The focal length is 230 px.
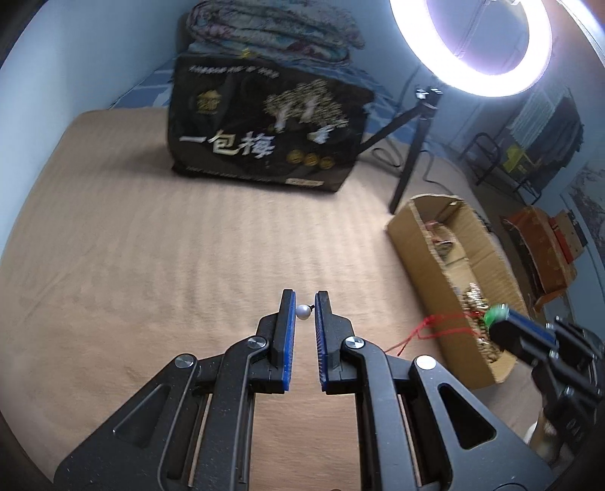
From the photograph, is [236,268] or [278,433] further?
[236,268]

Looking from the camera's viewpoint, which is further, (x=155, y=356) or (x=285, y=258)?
(x=285, y=258)

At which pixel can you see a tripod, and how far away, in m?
(408,159), 0.311 m

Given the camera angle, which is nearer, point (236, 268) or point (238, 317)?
point (238, 317)

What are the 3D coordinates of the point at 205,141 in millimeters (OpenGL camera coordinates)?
(-113, 113, -238)

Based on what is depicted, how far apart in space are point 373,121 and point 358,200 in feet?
1.311

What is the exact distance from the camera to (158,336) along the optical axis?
6.32 inches

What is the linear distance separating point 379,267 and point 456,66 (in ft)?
0.960

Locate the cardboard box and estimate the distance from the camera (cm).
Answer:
(487, 241), 29.8 cm

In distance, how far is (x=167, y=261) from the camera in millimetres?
201

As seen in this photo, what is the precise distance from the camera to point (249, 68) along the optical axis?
0.634 feet

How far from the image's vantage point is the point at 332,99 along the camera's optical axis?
231mm

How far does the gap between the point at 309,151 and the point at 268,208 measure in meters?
0.086

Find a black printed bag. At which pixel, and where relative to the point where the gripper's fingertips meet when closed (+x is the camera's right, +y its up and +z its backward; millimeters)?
(264, 125), offset (-44, 165, -113)

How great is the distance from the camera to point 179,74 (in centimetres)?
17.8

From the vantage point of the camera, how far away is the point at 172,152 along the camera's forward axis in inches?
9.46

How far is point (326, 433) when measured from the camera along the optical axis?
5.99 inches

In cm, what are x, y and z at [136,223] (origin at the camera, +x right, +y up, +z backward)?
(-18.4, 1.7, -21.0)

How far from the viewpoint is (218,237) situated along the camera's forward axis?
0.235 meters

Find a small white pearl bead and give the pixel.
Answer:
(303, 312)

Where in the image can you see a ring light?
[472, 41]

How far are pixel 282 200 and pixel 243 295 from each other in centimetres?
13.4
